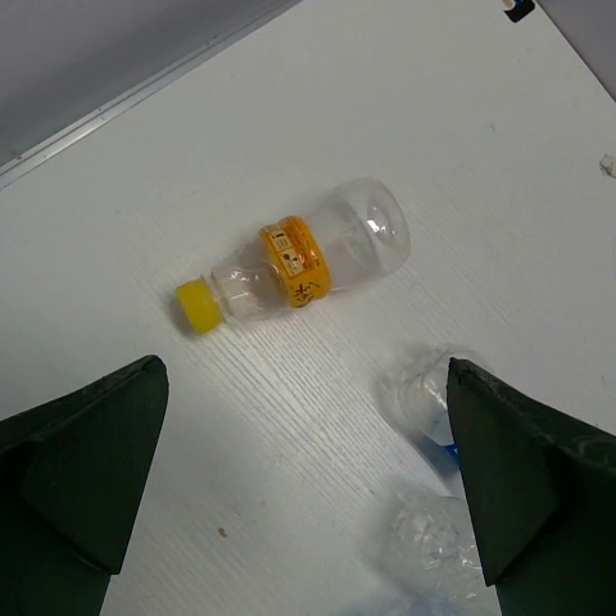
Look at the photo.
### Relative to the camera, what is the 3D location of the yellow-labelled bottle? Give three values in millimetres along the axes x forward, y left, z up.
[322, -18, 44]

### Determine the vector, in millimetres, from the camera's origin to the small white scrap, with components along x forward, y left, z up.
[444, -258, 129]

